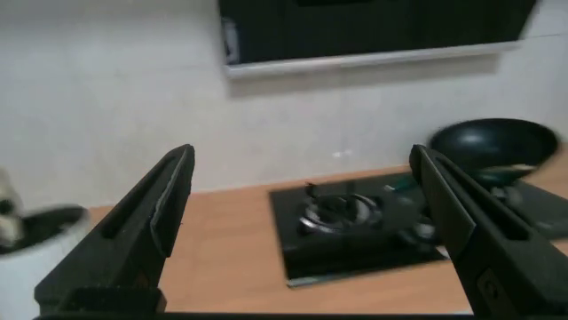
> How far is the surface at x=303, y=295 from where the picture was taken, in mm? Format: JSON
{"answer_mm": 525}
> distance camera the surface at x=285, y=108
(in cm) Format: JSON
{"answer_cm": 93.2}
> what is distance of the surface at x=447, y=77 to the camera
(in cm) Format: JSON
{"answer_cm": 98.6}
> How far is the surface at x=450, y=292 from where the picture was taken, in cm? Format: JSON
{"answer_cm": 51.9}
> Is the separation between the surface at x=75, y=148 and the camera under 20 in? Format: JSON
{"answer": false}
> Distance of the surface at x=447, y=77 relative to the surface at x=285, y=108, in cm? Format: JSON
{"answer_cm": 57.1}
